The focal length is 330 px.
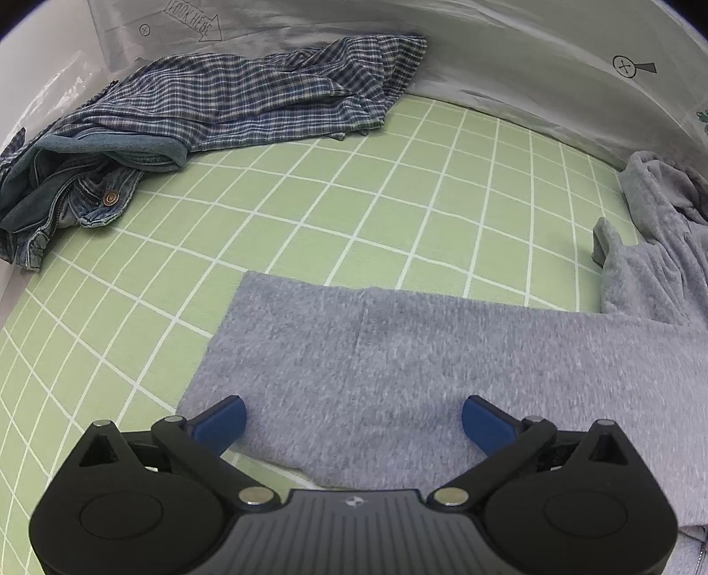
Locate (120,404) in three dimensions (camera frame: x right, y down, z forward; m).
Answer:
(-0.136, 0.048, 0.154)

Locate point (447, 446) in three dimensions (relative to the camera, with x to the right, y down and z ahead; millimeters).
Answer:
(42, 55, 137)

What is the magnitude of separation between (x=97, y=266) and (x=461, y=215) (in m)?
0.284

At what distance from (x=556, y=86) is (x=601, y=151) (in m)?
0.093

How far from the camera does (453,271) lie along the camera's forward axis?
0.192m

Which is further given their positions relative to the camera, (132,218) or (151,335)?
(132,218)

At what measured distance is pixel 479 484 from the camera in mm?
64

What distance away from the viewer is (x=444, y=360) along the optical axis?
0.157m

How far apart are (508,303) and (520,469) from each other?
132mm

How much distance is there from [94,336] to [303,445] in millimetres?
167

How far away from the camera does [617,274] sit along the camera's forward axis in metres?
0.159

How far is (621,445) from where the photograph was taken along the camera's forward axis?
0.218 ft

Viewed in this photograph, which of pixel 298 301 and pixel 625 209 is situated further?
pixel 625 209

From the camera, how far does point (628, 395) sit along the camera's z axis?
13.1 centimetres

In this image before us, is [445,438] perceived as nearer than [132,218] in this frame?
Yes

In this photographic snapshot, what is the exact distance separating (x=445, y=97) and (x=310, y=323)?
1.046 feet

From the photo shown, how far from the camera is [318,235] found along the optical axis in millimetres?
207

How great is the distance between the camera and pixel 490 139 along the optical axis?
271 millimetres

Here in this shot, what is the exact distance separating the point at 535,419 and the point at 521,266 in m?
0.130

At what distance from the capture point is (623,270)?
15.8 cm

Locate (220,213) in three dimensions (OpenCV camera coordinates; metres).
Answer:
(-0.099, -0.081, 0.222)

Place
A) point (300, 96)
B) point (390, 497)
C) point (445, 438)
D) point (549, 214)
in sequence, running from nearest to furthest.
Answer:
1. point (390, 497)
2. point (445, 438)
3. point (549, 214)
4. point (300, 96)

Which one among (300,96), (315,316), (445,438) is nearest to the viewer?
(445,438)
